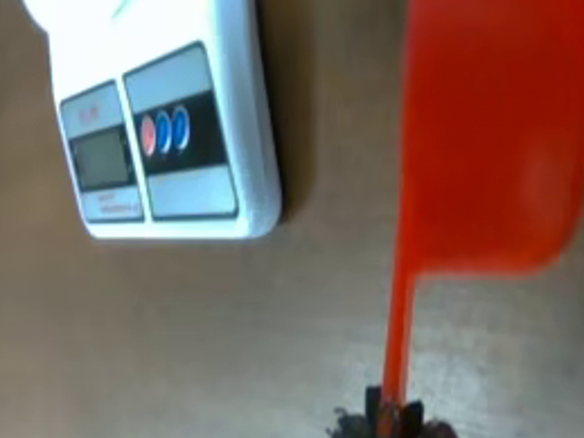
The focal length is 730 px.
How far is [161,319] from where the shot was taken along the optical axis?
332mm

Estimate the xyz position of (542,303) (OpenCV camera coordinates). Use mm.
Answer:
(56, 19, 158)

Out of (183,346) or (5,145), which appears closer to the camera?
(183,346)

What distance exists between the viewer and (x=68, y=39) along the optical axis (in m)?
0.322

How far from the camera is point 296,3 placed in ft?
0.736

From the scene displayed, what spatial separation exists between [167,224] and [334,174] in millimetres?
85

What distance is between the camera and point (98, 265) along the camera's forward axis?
0.390 m

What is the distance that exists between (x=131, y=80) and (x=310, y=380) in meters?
0.127

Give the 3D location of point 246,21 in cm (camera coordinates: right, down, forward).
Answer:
(-1.3, -6.1, 23.0)

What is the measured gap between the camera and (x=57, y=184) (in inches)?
17.06

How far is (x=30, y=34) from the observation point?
45.3 centimetres

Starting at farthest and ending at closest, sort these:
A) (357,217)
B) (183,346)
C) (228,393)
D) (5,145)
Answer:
(5,145) > (183,346) > (228,393) > (357,217)

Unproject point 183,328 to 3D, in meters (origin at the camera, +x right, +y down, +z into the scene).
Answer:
(-0.042, 0.044, 0.313)

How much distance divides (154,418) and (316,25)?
209 millimetres

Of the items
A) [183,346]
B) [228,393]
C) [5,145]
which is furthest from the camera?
[5,145]

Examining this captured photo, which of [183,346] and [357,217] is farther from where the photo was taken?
[183,346]

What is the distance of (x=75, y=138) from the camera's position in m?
0.340

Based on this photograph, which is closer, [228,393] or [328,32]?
[328,32]

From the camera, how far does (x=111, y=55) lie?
0.289 meters

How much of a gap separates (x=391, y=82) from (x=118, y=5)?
0.120 meters

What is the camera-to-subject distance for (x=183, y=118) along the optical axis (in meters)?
0.251

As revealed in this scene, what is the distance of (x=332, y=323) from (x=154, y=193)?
0.096 meters

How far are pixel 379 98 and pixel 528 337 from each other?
7.5 cm
